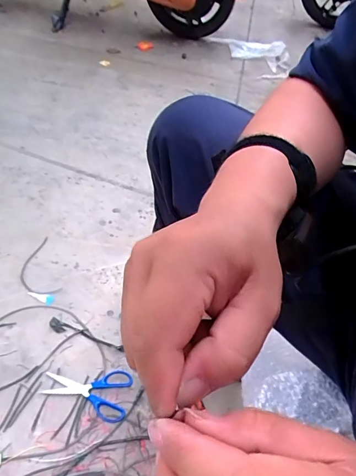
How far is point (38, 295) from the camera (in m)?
0.839
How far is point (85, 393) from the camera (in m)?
0.676
